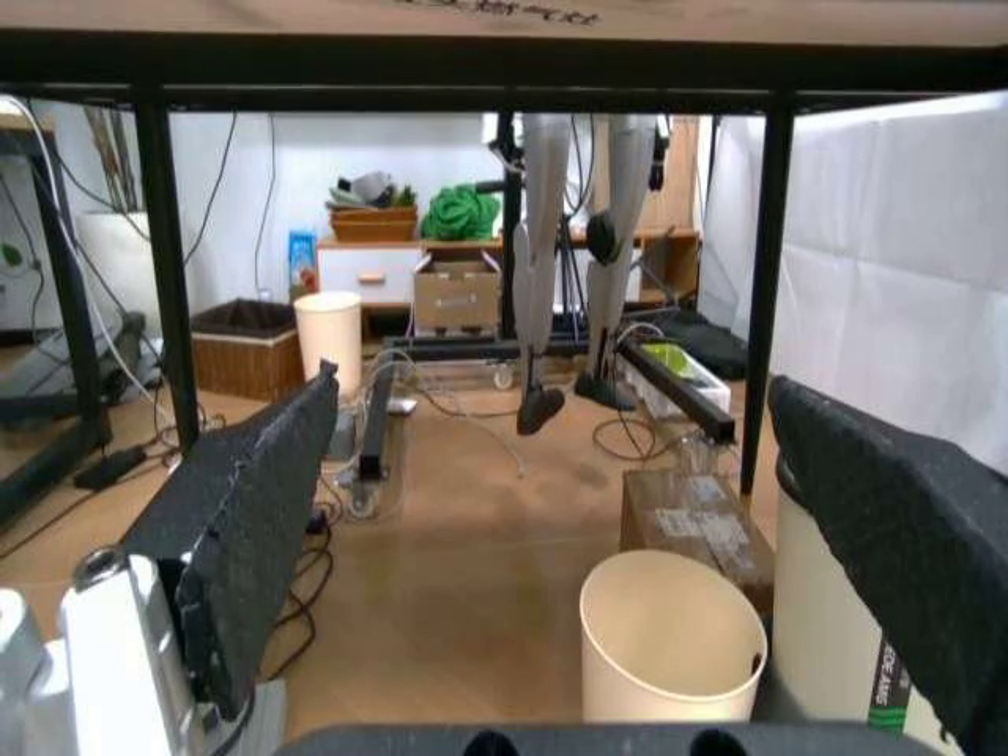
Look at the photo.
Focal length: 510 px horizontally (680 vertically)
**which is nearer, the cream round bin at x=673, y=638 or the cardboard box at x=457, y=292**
the cream round bin

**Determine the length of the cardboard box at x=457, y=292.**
about 1.1 ft

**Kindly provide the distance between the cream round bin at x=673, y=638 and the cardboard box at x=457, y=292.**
about 5.1 ft

